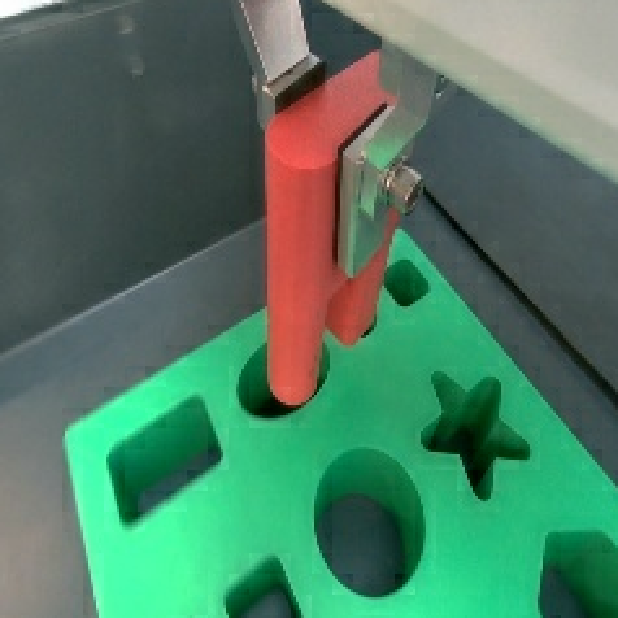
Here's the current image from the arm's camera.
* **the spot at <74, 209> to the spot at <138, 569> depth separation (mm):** 100
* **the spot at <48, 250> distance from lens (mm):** 281
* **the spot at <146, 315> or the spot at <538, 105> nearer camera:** spot at <538, 105>
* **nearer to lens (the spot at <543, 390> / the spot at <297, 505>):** spot at <297, 505>
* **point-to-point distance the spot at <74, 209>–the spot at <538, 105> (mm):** 296
